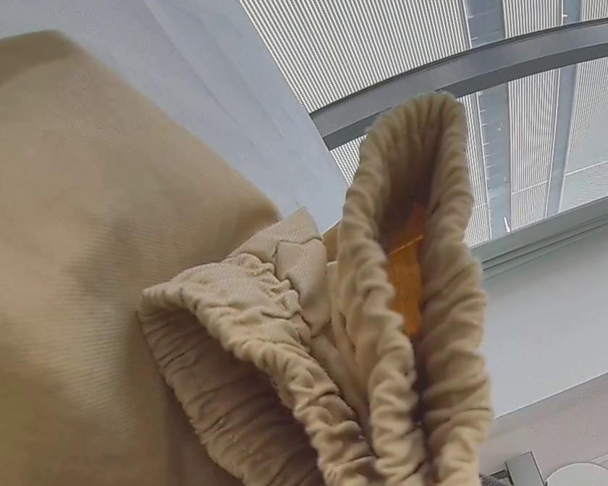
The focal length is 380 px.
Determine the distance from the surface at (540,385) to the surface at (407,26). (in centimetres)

166.3 cm

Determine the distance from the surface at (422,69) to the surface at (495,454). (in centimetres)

218.9 cm

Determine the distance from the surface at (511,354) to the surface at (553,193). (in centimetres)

90.9 cm

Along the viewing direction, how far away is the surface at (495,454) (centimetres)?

189.9 cm

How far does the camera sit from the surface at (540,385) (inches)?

59.1 in

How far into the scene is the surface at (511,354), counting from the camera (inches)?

64.5 in

